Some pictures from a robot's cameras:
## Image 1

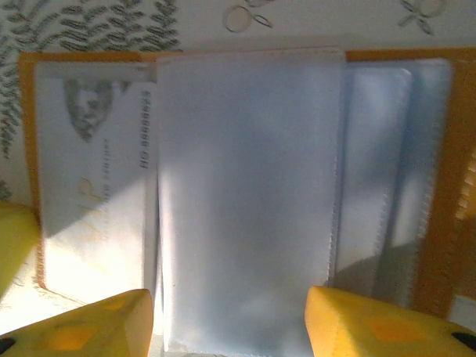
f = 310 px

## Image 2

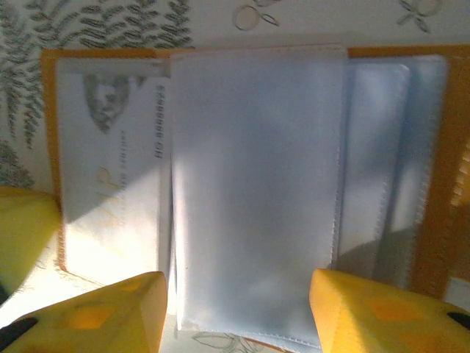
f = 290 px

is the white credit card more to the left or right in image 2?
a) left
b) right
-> a)
